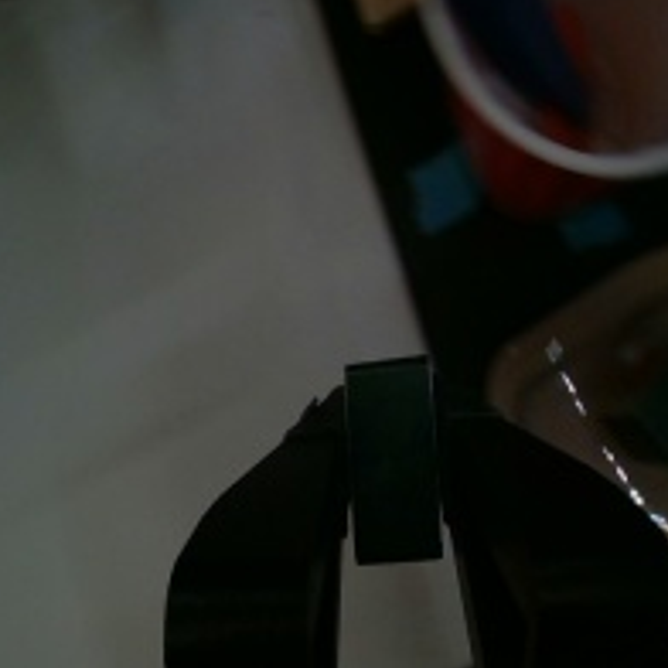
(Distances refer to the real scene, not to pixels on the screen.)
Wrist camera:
straight-line distance the spot at pixel column 441, row 649 to the spot at pixel column 233, row 11 - 242 millimetres
shallower of the spot at pixel column 233, row 11 and the spot at pixel column 311, row 523 - The spot at pixel column 311, row 523
the spot at pixel column 390, row 587 depth from viewpoint - 230 millimetres
Euclidean the spot at pixel column 69, row 376–the spot at pixel column 28, row 76 - 117 millimetres
camera-to-spot at pixel column 69, row 376 distance - 260 millimetres
farther from camera (the spot at pixel column 219, row 175 vs the spot at pixel column 441, row 649) - The spot at pixel column 219, row 175
